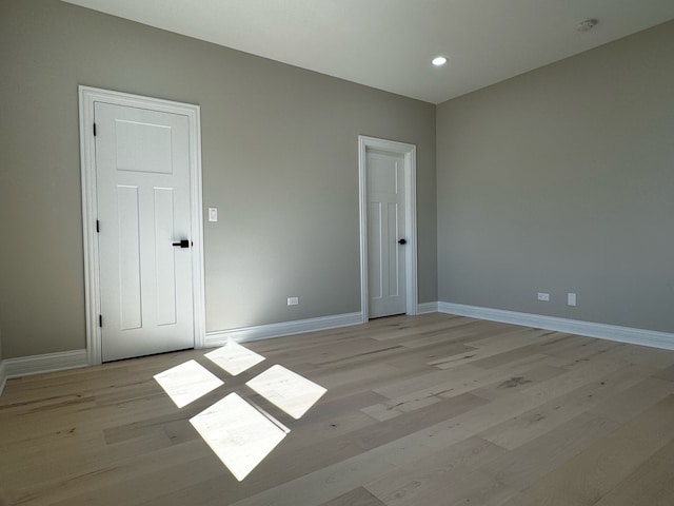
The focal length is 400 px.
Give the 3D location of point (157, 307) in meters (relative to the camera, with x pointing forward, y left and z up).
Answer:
(3.52, 1.59, -0.48)

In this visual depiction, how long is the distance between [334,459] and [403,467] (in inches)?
12.2

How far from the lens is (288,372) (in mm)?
3006

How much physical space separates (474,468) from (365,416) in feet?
2.21

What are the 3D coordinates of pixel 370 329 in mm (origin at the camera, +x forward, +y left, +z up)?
(4504, -377, -869)

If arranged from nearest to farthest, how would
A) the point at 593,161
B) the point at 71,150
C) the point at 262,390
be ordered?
the point at 262,390, the point at 71,150, the point at 593,161

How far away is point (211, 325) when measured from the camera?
3.78 m

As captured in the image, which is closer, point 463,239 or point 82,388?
point 82,388

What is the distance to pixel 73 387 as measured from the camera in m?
2.75

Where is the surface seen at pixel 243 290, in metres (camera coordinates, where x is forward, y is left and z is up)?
(3.97, 0.93, -0.37)

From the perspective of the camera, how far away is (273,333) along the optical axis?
4.13 m

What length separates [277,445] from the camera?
191 cm

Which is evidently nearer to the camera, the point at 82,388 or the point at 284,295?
the point at 82,388

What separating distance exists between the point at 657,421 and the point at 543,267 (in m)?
2.50

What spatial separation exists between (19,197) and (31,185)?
12cm

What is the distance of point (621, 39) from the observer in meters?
3.74

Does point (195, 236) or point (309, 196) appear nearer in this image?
point (195, 236)

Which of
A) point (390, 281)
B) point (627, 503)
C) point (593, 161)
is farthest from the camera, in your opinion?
point (390, 281)

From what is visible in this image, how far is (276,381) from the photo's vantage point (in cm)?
283

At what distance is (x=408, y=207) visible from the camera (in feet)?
17.5

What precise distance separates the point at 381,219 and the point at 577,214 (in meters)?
2.18

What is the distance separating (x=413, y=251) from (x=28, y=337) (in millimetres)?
4148

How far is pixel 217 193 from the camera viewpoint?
150 inches
